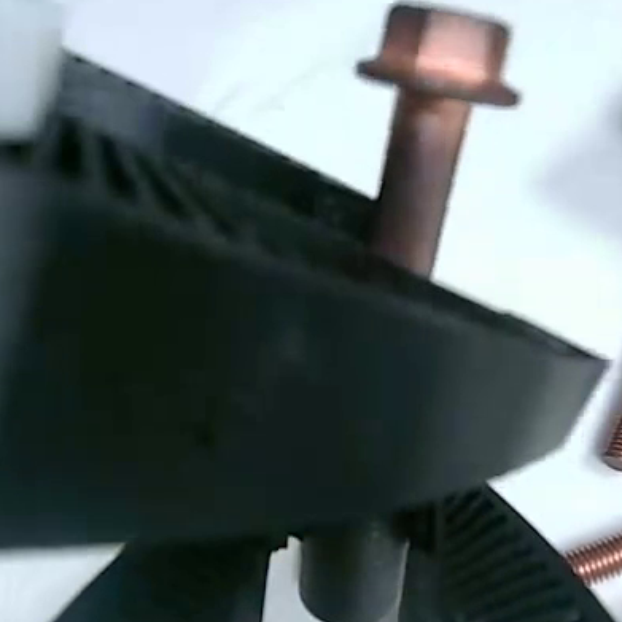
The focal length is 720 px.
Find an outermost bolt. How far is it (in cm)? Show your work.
Position in the image: (443, 56)
Opposite edges: (375, 205), (471, 16)
Apparent span = sqrt((471 - 375)**2 + (205 - 16)**2) = 212 px
True span ~ 2.5 cm
Distance = focal length * true span / apparent span = 720 * 2.5 / 212 = 8.5 cm
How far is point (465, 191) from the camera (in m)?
0.259
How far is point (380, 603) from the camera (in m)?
0.119
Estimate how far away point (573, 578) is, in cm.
9.4
